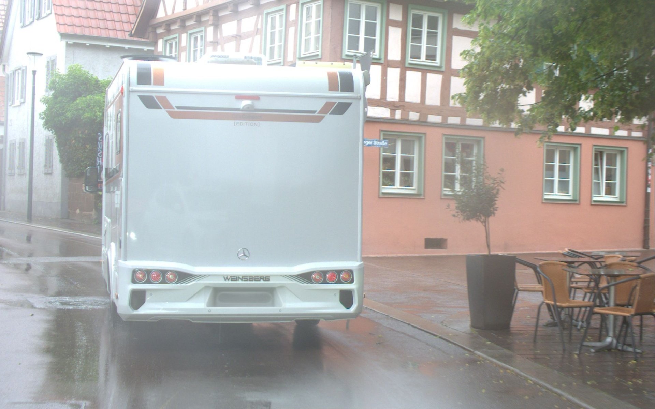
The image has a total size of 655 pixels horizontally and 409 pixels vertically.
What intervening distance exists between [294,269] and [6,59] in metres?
42.8

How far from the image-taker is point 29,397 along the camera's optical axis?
824 centimetres

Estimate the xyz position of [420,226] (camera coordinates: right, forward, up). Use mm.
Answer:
(1923, 23645, -524)

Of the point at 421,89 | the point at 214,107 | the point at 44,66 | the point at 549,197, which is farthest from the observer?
the point at 44,66

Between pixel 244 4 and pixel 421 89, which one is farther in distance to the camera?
pixel 244 4

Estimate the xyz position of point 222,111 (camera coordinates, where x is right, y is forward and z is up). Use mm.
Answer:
(-894, 10215, 773)

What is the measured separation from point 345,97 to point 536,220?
1541 cm

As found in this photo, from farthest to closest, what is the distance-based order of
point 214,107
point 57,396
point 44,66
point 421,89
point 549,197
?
point 44,66 > point 549,197 > point 421,89 > point 214,107 > point 57,396

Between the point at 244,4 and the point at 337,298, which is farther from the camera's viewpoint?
the point at 244,4

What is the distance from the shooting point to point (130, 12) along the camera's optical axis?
38.3 m

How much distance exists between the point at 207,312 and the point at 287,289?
0.73 meters

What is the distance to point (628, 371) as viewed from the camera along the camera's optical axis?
10564 mm

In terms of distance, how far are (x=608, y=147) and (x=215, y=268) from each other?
17700 millimetres

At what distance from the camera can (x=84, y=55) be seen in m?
37.2

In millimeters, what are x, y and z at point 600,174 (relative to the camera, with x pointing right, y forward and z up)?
(6131, 26070, 570)

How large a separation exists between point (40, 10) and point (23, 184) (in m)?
6.27

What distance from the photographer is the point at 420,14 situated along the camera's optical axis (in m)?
23.6

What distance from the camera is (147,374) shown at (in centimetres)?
1005

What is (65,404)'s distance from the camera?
802cm

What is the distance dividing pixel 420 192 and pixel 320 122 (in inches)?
529

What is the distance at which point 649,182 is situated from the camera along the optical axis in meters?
26.9

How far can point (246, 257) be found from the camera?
10.3 metres

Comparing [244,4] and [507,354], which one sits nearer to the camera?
[507,354]
